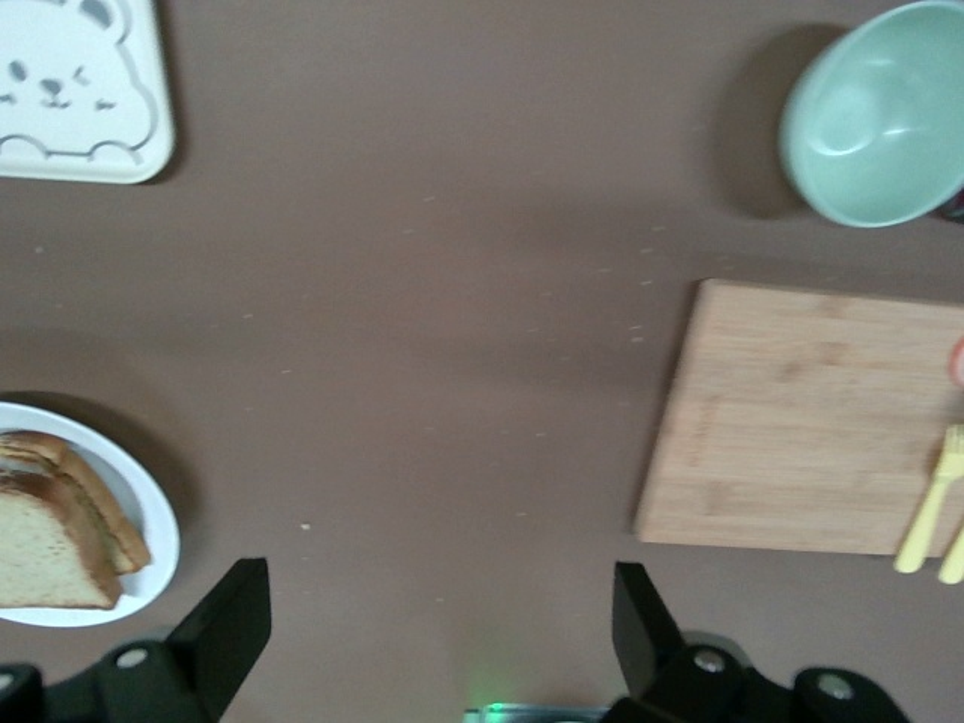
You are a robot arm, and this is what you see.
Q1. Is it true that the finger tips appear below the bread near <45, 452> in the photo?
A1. yes

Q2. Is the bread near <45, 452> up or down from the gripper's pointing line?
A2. down

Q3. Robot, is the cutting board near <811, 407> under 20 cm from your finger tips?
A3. no

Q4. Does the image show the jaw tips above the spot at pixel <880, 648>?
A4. yes

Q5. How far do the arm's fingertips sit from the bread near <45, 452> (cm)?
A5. 41.8 cm

